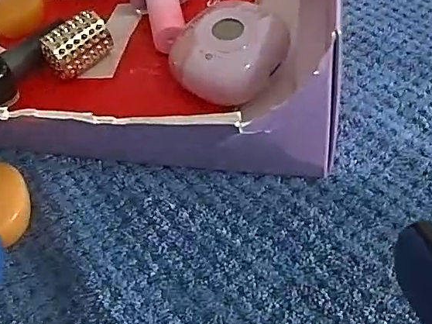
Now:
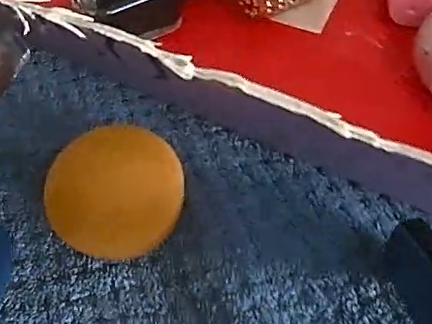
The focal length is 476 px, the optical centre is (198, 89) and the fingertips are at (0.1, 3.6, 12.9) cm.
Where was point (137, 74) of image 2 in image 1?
out of view
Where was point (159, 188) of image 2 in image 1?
[14, 199]
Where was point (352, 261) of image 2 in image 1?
[148, 211]
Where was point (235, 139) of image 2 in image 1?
[62, 158]
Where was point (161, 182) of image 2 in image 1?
[14, 195]
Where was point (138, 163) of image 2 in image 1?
out of view
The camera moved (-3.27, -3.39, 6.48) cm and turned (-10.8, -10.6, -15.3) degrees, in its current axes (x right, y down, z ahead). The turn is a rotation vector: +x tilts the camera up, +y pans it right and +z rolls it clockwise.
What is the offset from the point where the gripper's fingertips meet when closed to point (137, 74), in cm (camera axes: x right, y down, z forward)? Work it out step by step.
Match in image 1: out of view, so can't triangulate
Depth ≈ 13.6 cm
Right of the camera = (x - centre x) * depth / focal length = (137 - 198) * 13.6 / 476 = -1.7 cm
Down from the camera = (y - centre y) * depth / focal length = (74 - 89) * 13.6 / 476 = -0.4 cm
Offset = (right, down, depth) - fingertips = (-1.7, -0.4, 13.6) - (0.1, 3.6, 12.9) = (-1.8, -4.0, 0.7) cm
Between the fingers? no
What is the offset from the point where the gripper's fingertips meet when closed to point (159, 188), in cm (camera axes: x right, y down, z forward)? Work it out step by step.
Match in image 1: (14, 199)
Lens distortion: large, but it mostly cancels out here
Corrected for the turn = (14, 199) rotated by (10.8, 10.6, 15.3) degrees = (102, 68)
Parallax in y = 68 - 188 = -120 px
Pixels from centre = 68 - 89 = -21 px
Depth = (focal length * move down - pixels from centre * move ahead) / parallax = (476 * (-3.39) - (-21) * 6.48) / (-120) = (-1613.64 - (-136.08)) / (-120) = -1477.56 / (-120) = 12.3 cm
Right of the camera = (x - centre x) * depth / focal length = (159 - 198) * 12.3 / 476 = -1.0 cm
Down from the camera = (y - centre y) * depth / focal length = (188 - 89) * 12.3 / 476 = 2.6 cm
Offset = (right, down, depth) - fingertips = (-1.0, 2.6, 12.3) - (0.1, 3.6, 12.9) = (-1.1, -1.0, -0.6) cm
Between the fingers? maybe
